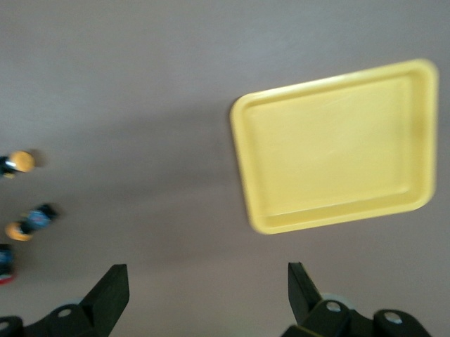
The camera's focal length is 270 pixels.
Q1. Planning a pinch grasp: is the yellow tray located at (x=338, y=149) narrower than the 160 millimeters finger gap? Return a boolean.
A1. False

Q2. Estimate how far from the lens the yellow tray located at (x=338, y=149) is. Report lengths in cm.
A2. 49.6 centimeters

